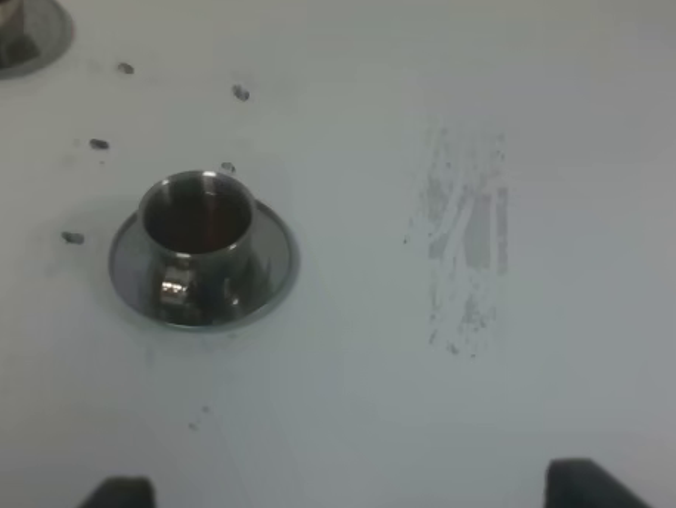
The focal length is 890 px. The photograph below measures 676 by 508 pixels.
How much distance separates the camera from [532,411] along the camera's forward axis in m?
0.42

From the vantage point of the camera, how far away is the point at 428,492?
1.276ft

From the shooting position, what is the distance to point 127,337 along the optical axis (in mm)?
433

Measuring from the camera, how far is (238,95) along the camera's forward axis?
56.2 cm

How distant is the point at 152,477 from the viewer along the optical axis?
38.4 cm

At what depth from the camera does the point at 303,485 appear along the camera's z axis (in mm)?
386

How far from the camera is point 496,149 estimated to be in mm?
543

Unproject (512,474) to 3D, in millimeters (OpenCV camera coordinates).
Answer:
(78, 98, 398)

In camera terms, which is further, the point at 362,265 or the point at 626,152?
the point at 626,152

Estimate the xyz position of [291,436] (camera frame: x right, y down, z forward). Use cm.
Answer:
(-2.1, 8.3, 40.2)

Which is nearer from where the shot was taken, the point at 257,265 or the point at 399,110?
the point at 257,265

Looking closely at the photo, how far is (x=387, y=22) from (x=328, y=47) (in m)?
0.05

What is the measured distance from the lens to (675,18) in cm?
65.0

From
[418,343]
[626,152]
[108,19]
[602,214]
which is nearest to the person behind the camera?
[418,343]

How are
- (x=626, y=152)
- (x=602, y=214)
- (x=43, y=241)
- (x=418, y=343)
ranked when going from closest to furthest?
1. (x=418, y=343)
2. (x=43, y=241)
3. (x=602, y=214)
4. (x=626, y=152)

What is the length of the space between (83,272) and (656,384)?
0.29m

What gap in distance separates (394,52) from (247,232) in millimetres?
233

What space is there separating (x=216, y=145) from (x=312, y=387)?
18.0cm

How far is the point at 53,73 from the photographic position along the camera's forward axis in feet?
1.86

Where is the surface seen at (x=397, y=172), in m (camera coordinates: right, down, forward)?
(0.035, -0.048, 0.524)

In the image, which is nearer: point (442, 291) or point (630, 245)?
point (442, 291)

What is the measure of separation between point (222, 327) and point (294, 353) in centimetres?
3.8

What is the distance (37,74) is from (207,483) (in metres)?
0.31
